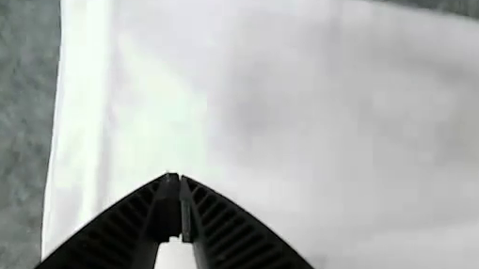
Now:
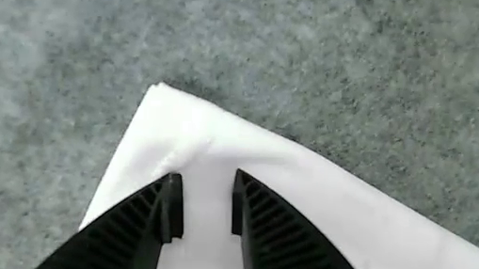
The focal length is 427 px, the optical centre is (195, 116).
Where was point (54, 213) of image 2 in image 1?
[33, 66]
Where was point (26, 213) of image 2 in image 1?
[15, 72]
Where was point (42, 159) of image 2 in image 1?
[11, 29]
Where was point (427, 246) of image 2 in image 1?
[325, 10]
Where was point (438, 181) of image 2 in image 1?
out of view
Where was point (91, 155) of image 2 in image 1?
[43, 16]
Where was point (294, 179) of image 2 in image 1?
out of view
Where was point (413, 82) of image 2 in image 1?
out of view
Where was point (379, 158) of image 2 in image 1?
out of view
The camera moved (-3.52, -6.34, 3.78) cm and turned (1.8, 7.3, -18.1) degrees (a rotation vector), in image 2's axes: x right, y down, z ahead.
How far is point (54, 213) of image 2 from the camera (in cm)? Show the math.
Same point in image 1: (33, 66)
Lens distortion: small
With the camera's turn undone = (33, 66) rotated by (-1.8, -7.3, 18.1) degrees = (-7, 18)
Shift in y = 18 - 213 = -195 px
Pixels from centre = 18 - 116 = -98 px
Depth = (focal length * move down - pixels from centre * move ahead) / shift = (427 * (-6.34) - (-98) * 3.78) / (-195) = (-2707.18 - (-370.44)) / (-195) = -2336.74 / (-195) = 12.0 cm
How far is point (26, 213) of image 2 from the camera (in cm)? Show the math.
Same point in image 1: (15, 72)
Lens distortion: small
With the camera's turn undone = (15, 72) rotated by (-1.8, -7.3, 18.1) degrees = (-29, 17)
Shift in y = 17 - 213 = -196 px
Pixels from centre = 17 - 116 = -99 px
Depth = (focal length * move down - pixels from centre * move ahead) / shift = (427 * (-6.34) - (-99) * 3.78) / (-196) = (-2707.18 - (-374.22)) / (-196) = -2332.96 / (-196) = 11.9 cm
